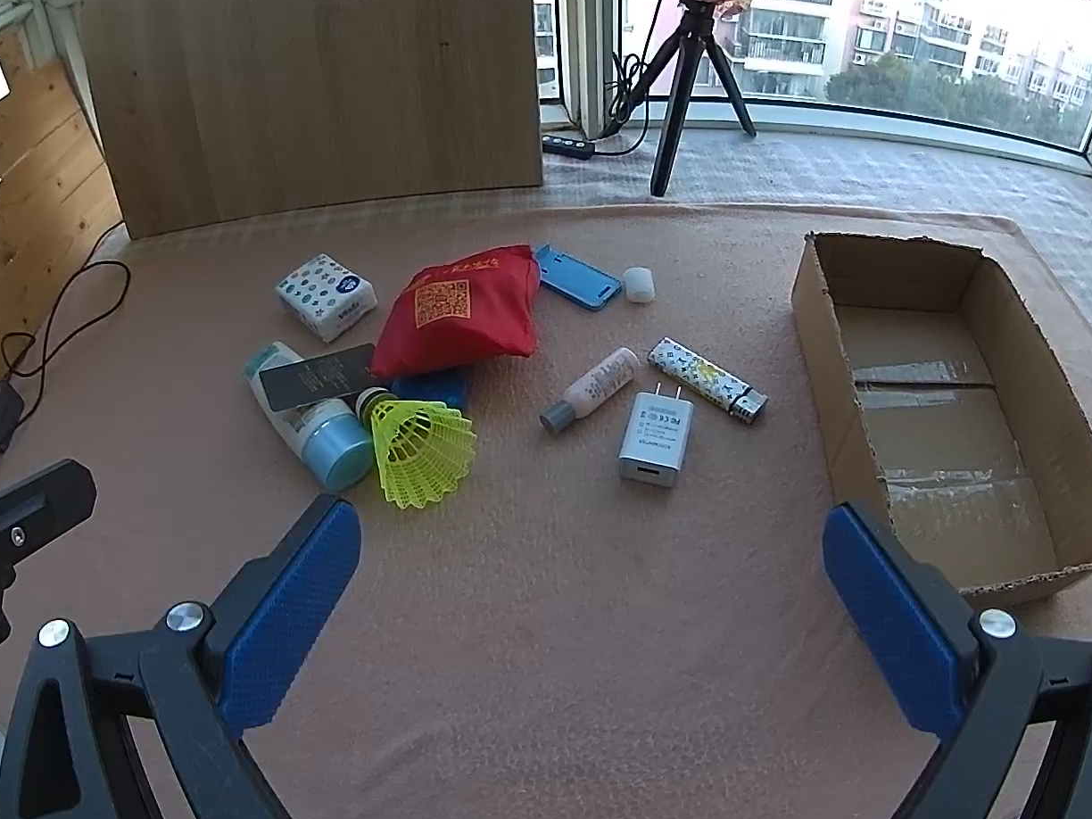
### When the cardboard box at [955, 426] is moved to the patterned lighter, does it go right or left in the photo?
left

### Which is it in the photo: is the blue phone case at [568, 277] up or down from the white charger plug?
up

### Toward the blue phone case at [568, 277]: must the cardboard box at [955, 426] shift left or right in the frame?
left

